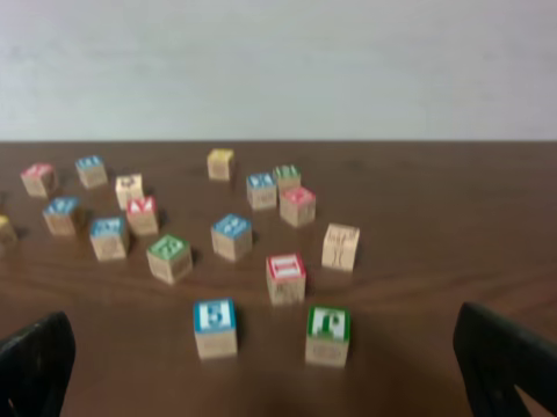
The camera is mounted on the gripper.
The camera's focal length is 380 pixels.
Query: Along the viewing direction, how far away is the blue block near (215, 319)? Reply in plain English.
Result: The blue block near (215, 319) appears at a camera distance of 28.0 cm.
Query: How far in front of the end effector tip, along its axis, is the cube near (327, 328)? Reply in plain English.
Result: Moving straight along its axis, the tool tip reaches the level of the cube near (327, 328) after 13.7 cm.
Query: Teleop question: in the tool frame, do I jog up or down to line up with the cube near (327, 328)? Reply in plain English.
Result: In gripper coordinates, the vertical direction toward the cube near (327, 328) is down.
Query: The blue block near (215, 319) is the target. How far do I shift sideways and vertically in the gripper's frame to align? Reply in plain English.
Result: To line the gripper up with the blue block near (215, 319) in its own frame, it should move 3.1 cm left and 12.2 cm down.
